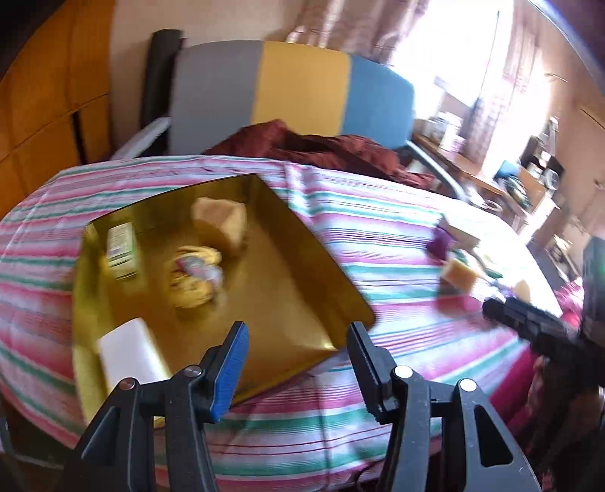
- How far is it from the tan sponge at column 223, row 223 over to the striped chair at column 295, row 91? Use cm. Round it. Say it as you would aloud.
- Eighty-three centimetres.
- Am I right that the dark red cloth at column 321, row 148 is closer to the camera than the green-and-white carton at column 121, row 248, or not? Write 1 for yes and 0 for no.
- 0
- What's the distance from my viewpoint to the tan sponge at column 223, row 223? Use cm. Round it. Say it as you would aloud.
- Twenty-four centimetres.
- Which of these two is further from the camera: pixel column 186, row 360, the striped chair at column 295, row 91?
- The striped chair at column 295, row 91.
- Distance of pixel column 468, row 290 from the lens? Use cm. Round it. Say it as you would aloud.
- Thirty centimetres.
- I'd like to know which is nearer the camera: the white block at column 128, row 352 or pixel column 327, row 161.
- The white block at column 128, row 352.
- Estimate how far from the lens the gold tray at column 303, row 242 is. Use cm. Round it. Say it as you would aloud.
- Twenty-seven centimetres.
